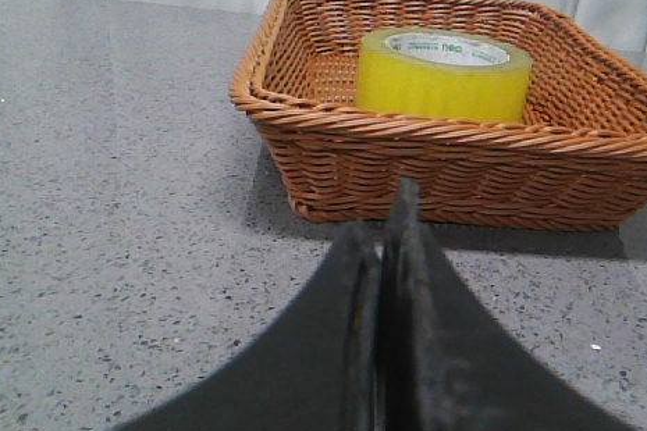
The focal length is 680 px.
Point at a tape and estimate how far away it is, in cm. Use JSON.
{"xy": [415, 70], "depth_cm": 39.6}
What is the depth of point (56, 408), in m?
0.21
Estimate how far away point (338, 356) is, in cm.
7.4
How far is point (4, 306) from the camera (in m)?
0.26
